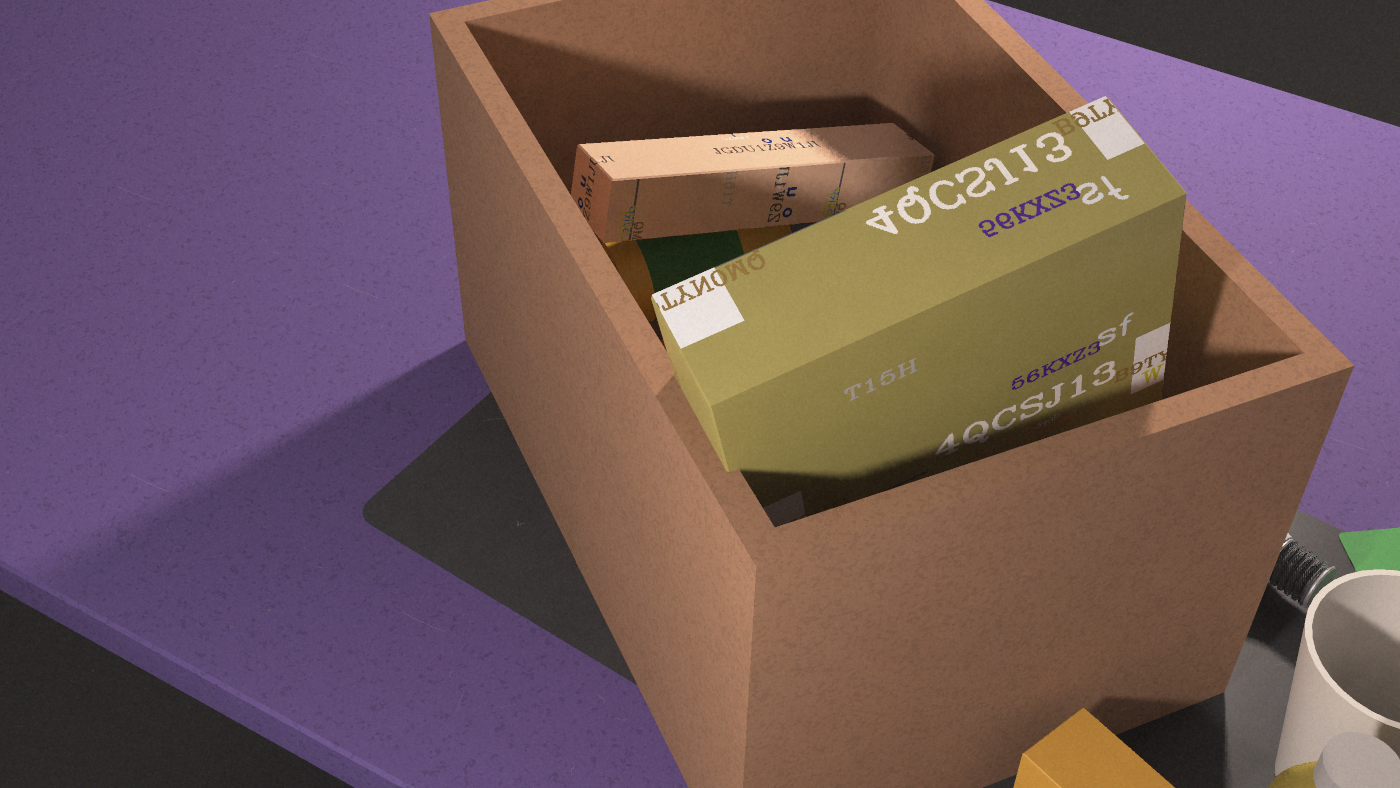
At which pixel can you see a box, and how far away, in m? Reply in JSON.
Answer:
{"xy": [937, 318], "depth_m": 0.605}

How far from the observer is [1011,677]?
727 mm

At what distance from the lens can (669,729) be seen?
2.585ft

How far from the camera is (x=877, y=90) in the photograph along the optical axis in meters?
0.96

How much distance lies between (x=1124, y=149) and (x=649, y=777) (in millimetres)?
361

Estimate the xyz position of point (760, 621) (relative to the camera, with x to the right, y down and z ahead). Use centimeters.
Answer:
(2.2, 8.3, 61.9)

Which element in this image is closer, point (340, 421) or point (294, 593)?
point (294, 593)

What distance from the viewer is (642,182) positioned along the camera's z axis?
0.82 m

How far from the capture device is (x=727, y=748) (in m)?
0.70

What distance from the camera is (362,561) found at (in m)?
0.88

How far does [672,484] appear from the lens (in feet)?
2.19

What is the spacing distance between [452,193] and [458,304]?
12.0 cm

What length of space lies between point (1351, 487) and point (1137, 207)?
39.0 centimetres

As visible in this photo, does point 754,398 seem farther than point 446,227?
No

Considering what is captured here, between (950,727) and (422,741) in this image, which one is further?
(422,741)

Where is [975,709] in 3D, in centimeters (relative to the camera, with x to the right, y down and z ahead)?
(11.8, 13.6, 73.3)

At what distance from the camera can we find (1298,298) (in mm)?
1033

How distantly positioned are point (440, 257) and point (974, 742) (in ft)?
1.54
